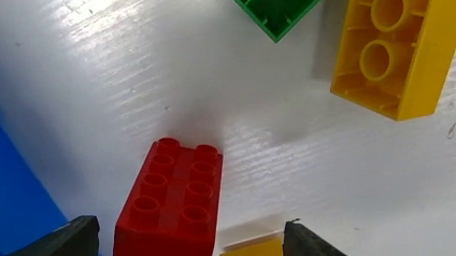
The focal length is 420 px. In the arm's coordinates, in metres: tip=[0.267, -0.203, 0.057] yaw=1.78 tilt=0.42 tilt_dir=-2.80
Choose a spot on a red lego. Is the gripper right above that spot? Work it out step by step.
Red lego: pixel (167, 221)
Going straight down, the gripper lands at: (187, 229)
Offset right in the picture ≈ -0.005 m
Offset up in the picture ≈ 0.009 m
Picture right, in the arm's axes = (cos(yaw), sin(yaw)) = (cos(1.78), sin(1.78)) = (-0.208, 0.978)
Picture up, in the arm's axes = (-sin(yaw), cos(yaw)) = (-0.978, -0.208)
Move = offset right × picture right + offset up × picture up = -0.005 × (-0.208, 0.978) + 0.009 × (-0.978, -0.208) = (-0.008, -0.007) m
Goal = tip + move = (0.267, -0.203) + (-0.008, -0.007) = (0.259, -0.210) m
Length of the move = √((-0.008)² + (-0.007)²) = 0.011 m
Lined up (within 0.02 m)? 0.011 < 0.02, so yes
